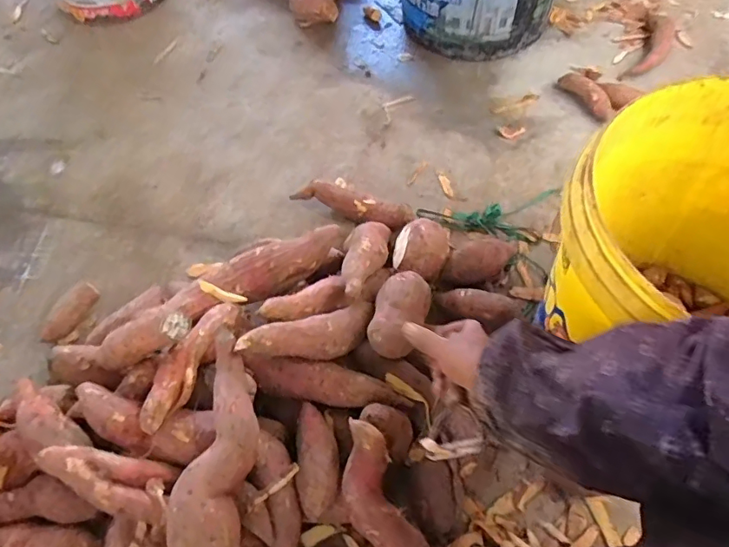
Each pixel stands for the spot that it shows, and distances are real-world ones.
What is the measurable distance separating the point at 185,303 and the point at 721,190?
65.6 cm

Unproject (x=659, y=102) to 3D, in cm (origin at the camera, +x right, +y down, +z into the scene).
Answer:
(29.1, -16.8, 50.8)

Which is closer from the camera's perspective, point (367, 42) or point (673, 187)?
point (673, 187)

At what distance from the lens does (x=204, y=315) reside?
2.106 ft

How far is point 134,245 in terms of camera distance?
85.6cm

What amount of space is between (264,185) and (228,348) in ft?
1.401

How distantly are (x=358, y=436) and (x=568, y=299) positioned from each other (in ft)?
0.842

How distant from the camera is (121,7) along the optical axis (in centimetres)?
116.6

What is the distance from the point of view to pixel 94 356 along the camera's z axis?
66.0 centimetres

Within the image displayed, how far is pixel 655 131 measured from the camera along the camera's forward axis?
54.5 centimetres

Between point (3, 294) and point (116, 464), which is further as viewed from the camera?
point (3, 294)

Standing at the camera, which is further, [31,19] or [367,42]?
[31,19]

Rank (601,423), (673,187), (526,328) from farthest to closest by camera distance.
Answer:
(673,187), (526,328), (601,423)

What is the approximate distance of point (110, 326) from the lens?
0.710m

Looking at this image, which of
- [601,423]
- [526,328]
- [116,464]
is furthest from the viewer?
[116,464]

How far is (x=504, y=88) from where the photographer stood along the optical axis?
3.220ft

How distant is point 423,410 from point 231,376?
231 millimetres

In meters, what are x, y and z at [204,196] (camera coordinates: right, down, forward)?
(-0.280, -0.134, 0.900)

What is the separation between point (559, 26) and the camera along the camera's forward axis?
3.567ft

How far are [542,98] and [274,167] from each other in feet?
1.704

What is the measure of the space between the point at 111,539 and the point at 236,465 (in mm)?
176

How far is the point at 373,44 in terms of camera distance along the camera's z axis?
1094 millimetres

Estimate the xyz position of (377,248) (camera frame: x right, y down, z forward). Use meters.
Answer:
(0.017, -0.034, 0.705)
